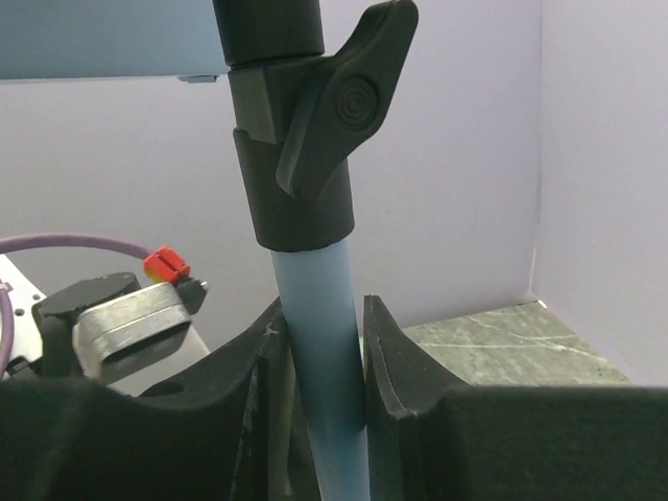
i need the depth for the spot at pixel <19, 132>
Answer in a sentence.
From where the picture was taken, the spot at pixel <19, 132> is about 0.632m away.
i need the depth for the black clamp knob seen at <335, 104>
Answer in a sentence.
From where the picture was taken, the black clamp knob seen at <335, 104> is about 0.093m away.
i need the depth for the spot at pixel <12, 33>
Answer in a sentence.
From where the picture was taken, the spot at pixel <12, 33> is about 0.092m away.
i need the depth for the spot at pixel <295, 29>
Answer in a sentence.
From where the picture was taken, the spot at pixel <295, 29> is about 0.094m away.
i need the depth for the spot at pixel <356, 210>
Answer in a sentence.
From where the picture was taken, the spot at pixel <356, 210> is about 0.745m away.
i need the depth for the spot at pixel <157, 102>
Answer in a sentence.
From where the picture was taken, the spot at pixel <157, 102> is about 0.643m away.
